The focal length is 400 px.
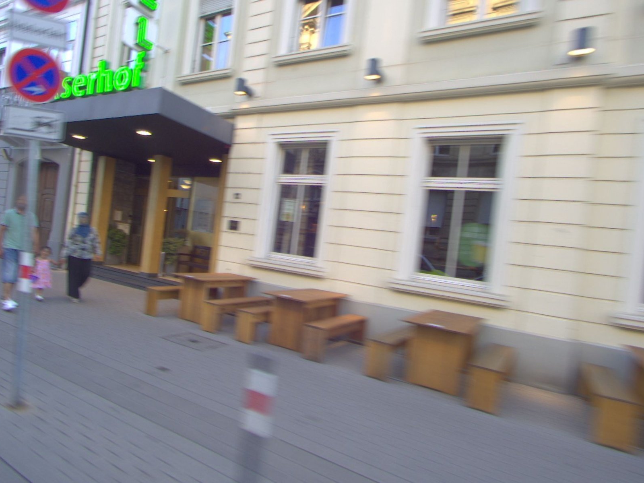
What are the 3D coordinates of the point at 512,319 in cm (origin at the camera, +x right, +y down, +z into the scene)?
(267, 105, 566)

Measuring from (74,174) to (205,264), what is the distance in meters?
4.69

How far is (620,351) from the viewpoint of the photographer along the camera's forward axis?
16.8 ft

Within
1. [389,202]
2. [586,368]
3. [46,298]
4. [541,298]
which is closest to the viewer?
[586,368]

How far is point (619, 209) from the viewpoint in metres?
5.32

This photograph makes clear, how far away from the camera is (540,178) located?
564cm

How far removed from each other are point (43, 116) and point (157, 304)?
14.1 feet

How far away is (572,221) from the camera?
542 centimetres

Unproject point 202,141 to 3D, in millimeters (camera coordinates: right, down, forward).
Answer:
(-2463, -1983, 8132)

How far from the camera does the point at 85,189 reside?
36.0 ft

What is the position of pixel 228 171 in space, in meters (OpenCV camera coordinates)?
(-2.00, -1.43, 8.41)

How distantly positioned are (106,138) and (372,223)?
6555 millimetres

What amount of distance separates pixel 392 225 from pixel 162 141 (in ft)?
17.6

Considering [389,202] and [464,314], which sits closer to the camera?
[464,314]

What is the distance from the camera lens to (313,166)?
7.83 metres

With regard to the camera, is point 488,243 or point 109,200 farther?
point 109,200

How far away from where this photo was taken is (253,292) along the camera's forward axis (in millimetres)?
7736

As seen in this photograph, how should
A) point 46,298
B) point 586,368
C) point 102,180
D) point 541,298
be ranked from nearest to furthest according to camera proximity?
point 586,368 → point 541,298 → point 46,298 → point 102,180

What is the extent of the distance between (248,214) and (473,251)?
4295 mm

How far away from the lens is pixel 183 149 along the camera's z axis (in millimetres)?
9251

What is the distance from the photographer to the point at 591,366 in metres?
5.17

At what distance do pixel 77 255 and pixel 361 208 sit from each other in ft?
17.2
